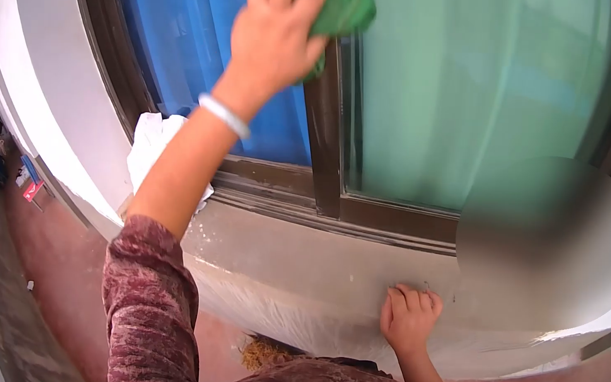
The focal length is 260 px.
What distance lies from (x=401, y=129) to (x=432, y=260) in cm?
28.8

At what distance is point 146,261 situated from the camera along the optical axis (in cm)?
22.3

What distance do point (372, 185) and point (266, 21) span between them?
0.544m

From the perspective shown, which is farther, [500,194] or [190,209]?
[500,194]

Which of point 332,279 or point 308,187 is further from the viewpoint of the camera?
point 308,187

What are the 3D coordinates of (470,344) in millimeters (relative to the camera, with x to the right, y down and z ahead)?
(371, 356, 415)

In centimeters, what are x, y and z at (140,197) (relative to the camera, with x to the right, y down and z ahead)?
(-18.1, 1.0, 24.1)

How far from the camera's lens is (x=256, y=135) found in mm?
624

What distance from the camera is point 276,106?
22.99 inches

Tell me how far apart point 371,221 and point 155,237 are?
0.545 metres

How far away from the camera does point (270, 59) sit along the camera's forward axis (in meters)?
0.235

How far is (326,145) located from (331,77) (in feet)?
0.382

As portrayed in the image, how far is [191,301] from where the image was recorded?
259mm

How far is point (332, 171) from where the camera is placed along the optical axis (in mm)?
437

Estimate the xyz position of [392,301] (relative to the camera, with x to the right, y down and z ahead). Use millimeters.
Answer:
(149, 193, 399)

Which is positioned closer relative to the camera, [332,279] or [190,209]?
[190,209]

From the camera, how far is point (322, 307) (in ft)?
1.562

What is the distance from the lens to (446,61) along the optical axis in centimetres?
38.0

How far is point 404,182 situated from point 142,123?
2.293 ft

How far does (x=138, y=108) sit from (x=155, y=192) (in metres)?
0.481

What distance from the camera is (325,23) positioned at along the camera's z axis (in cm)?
22.6
